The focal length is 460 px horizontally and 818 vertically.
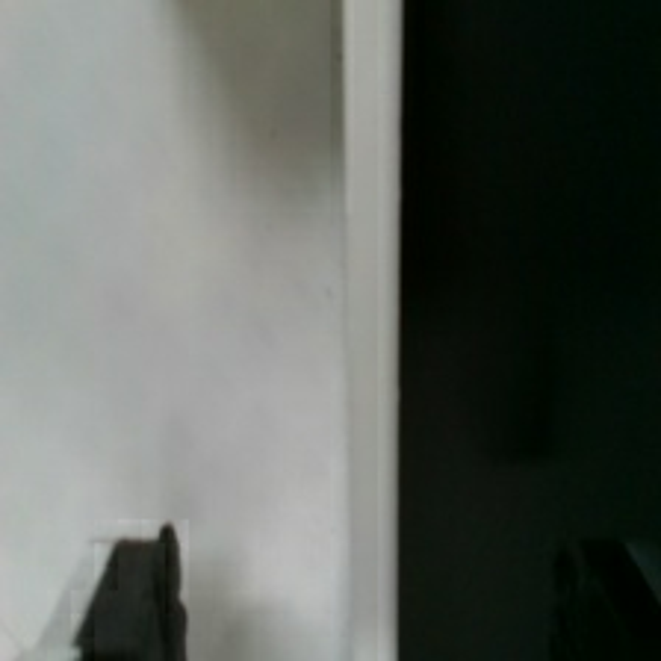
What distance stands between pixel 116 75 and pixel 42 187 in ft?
0.060

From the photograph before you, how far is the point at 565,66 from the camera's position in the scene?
8.4 cm

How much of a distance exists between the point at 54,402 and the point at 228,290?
0.037 metres

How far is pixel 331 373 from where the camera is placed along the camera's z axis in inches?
3.51

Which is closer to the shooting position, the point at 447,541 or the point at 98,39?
the point at 98,39

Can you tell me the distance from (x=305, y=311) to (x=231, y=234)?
1.6 cm

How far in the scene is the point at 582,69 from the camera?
0.084 metres

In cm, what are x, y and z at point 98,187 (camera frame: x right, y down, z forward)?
(-4.2, -1.4, 8.4)

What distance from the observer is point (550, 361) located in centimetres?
9.3

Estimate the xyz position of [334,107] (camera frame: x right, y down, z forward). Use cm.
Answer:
(0.0, -2.1, 8.2)

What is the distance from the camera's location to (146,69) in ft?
0.264

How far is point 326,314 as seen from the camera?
8.8 cm

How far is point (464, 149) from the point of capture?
8.6 centimetres

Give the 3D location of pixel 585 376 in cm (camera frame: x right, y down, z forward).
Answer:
(5.0, 0.6, 9.4)

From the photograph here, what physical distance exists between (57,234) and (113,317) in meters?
0.013

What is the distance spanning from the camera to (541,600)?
10.3 centimetres

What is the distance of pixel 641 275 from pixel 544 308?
0.75 inches

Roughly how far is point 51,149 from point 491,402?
0.285ft

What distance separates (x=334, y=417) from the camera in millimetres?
91
